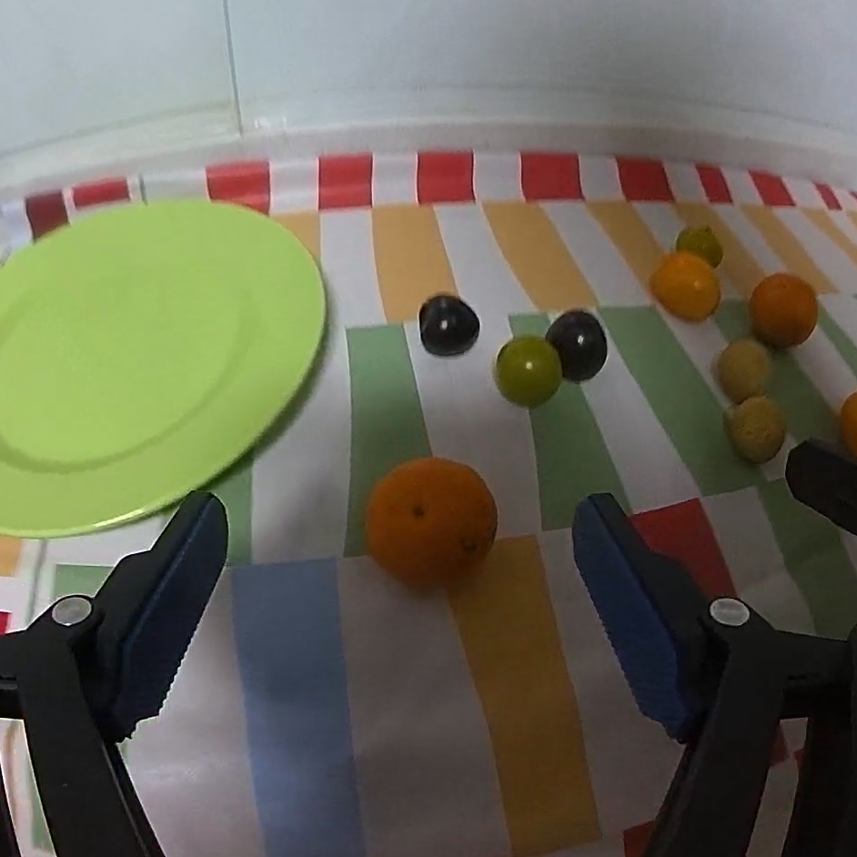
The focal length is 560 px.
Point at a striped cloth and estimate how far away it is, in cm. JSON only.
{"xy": [362, 747], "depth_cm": 13.5}
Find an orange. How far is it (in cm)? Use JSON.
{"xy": [433, 513], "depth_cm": 15.9}
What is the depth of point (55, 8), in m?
0.25
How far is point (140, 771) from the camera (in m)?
0.12
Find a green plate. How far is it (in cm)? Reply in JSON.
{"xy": [135, 348], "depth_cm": 24.6}
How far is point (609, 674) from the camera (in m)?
0.15
